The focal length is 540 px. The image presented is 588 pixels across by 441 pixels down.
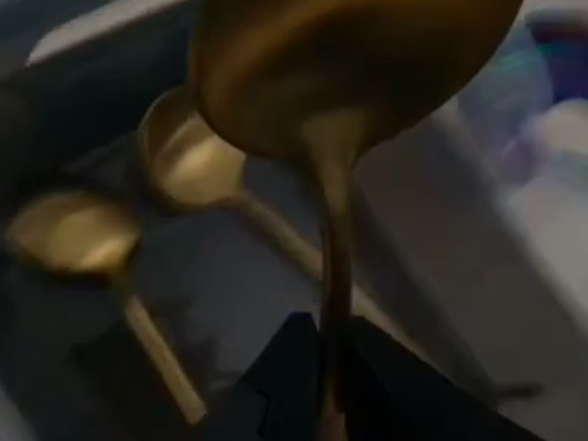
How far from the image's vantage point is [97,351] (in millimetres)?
167

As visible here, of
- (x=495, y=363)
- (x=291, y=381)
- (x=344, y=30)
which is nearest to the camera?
(x=291, y=381)

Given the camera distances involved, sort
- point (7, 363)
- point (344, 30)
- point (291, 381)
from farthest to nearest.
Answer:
point (7, 363) → point (344, 30) → point (291, 381)

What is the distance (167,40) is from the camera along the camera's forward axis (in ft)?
0.557

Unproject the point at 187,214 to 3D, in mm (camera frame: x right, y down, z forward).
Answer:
(-37, -2, 189)

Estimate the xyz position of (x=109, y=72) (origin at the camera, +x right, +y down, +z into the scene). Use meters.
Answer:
(-0.057, -0.045, 0.168)

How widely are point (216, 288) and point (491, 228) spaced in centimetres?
12.5

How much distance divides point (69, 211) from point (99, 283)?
25 millimetres

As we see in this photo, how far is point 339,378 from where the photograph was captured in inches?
3.92

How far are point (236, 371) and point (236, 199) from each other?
0.061 meters

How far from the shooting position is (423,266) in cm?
21.8

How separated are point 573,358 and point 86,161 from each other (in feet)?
0.703

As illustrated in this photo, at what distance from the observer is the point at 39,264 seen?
0.545 feet

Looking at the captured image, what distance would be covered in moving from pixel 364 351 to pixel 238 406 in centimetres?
2.7

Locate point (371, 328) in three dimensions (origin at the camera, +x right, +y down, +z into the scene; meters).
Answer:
(0.014, 0.020, 0.099)

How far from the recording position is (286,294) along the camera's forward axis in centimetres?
19.5

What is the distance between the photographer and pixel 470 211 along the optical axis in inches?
9.21

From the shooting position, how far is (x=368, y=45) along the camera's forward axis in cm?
10.5

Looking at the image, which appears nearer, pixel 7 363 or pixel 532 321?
pixel 7 363

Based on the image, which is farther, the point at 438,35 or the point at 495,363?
the point at 495,363

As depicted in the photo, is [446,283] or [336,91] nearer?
[336,91]

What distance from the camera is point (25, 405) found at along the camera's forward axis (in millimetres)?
158

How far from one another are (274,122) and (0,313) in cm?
11.2
